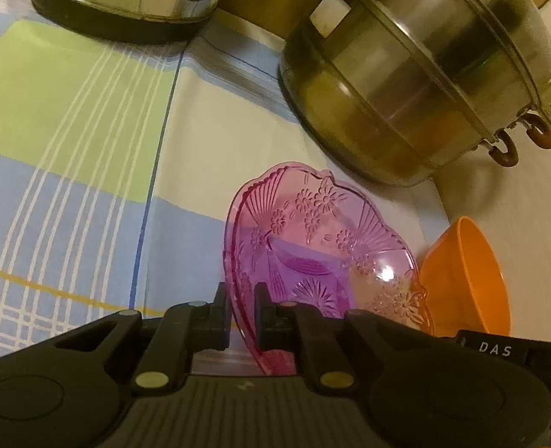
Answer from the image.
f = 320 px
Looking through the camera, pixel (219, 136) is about 24.8 centimetres away.
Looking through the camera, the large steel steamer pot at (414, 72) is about 22.5 centimetres away.
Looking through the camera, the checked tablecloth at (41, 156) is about 15.1 centimetres away.
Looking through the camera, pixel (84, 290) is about 13.9 centimetres away.
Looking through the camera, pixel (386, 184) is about 34.6 centimetres away.
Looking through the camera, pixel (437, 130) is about 26.3 centimetres away.
